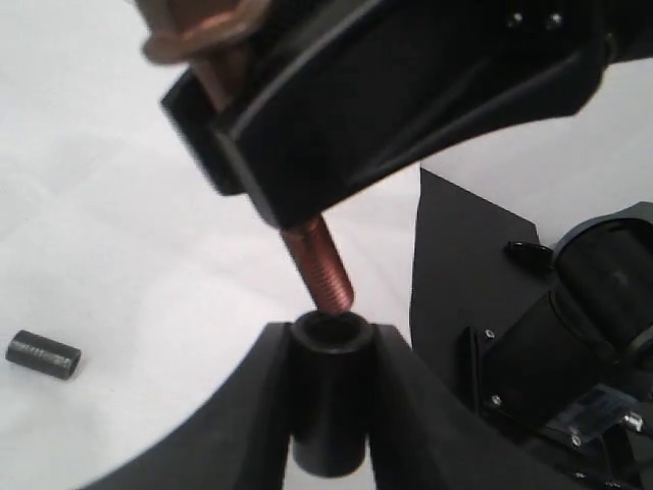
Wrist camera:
**Question:** Is the bolt at [318, 271] out past 0.2 meters from the camera? Answer yes or no.
**Answer:** no

**Question:** The black sleeve at [330, 408] is it farther from camera than the point at [37, 94]? Answer yes or no.
**Answer:** no

**Question:** When you look at this picture and think about how far things are from the camera, which would you say is nearer, the point at [24, 64] or the point at [180, 444]?
**Answer:** the point at [180, 444]

